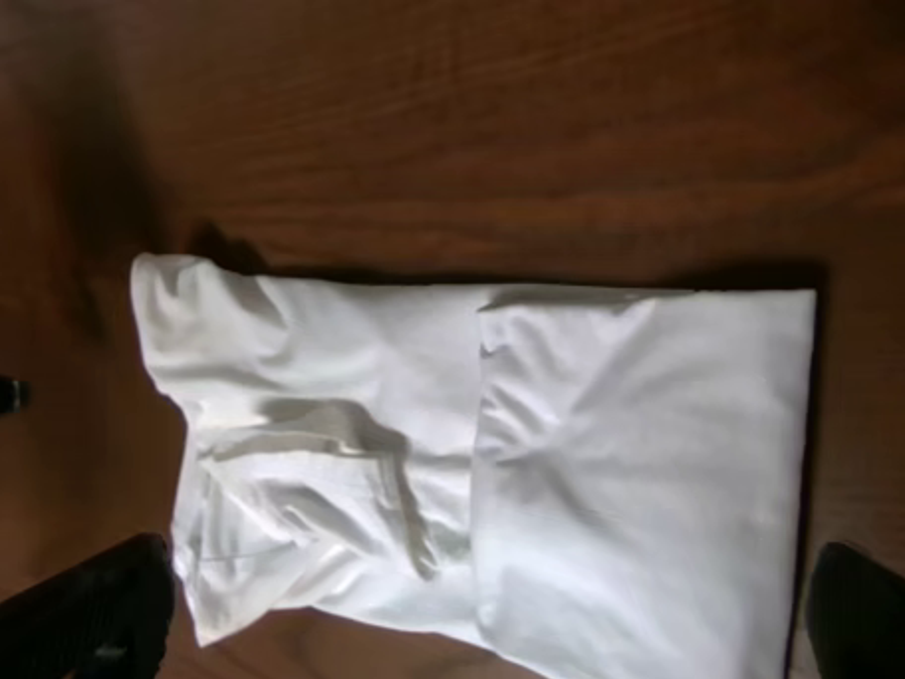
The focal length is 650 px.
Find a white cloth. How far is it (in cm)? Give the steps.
Location: (493, 457)
Endpoints: (453, 636), (473, 287)
Apparent size = sqrt((473 - 453)^2 + (636 - 287)^2) = 350 px
Physical size: about 17.4 cm
Distance from the camera = focal length * physical size / apparent size = 650 * 17.4 / 350 = 32.3 cm
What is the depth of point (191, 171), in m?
0.41
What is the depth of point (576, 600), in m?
0.29
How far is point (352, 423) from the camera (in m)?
0.34
